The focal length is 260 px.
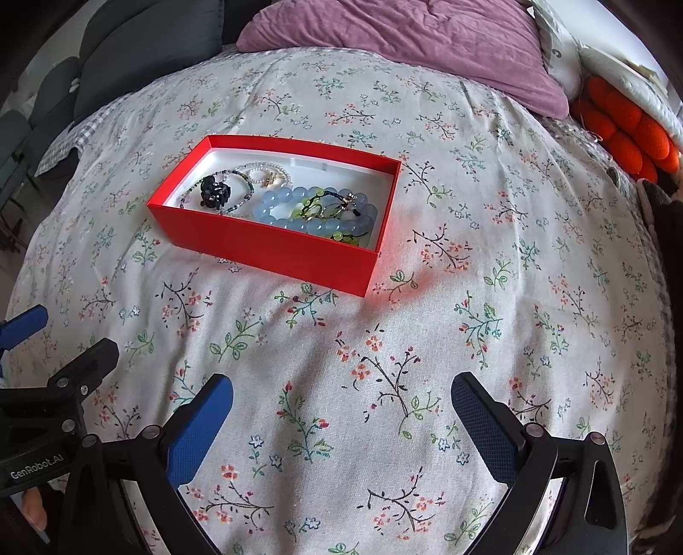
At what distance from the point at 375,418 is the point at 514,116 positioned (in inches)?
18.39

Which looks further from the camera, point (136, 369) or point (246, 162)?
point (246, 162)

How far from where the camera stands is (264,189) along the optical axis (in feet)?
0.61

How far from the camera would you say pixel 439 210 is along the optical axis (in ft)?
0.75

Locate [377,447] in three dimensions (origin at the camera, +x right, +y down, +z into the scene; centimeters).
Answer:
(2.1, 9.1, 14.4)

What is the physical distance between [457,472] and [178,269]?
26.1 cm

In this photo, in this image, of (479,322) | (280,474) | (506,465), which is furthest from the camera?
(479,322)

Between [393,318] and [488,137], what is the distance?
0.30 metres

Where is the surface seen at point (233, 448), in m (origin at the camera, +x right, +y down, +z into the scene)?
(-0.072, 0.098, 0.143)

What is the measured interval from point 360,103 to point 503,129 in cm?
20.8

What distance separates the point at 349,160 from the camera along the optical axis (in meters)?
0.19

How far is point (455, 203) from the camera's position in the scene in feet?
0.76

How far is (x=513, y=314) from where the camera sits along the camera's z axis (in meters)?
0.19

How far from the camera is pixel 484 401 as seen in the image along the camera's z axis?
0.256 ft

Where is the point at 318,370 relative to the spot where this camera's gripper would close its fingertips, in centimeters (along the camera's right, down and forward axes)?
(-1.7, 0.8, 3.5)

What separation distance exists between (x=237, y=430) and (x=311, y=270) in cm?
12.0

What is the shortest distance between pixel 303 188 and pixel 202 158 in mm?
114

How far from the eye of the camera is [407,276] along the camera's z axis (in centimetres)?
19.8

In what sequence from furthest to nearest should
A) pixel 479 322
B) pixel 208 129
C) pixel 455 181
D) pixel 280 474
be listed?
pixel 208 129 → pixel 455 181 → pixel 479 322 → pixel 280 474

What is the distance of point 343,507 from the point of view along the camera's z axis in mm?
124

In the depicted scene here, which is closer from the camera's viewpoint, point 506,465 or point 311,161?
point 506,465

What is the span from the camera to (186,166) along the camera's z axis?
0.18 meters

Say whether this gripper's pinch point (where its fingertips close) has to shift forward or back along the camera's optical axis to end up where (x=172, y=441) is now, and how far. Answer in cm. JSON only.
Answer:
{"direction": "back", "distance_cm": 7.1}

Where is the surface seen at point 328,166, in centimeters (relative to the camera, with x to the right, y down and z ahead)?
(-1.1, -10.6, 18.9)

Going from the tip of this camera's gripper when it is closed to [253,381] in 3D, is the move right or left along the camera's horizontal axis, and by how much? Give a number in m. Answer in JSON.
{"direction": "left", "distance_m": 0.061}

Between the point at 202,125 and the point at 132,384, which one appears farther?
the point at 202,125

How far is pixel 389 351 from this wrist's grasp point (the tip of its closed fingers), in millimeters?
51
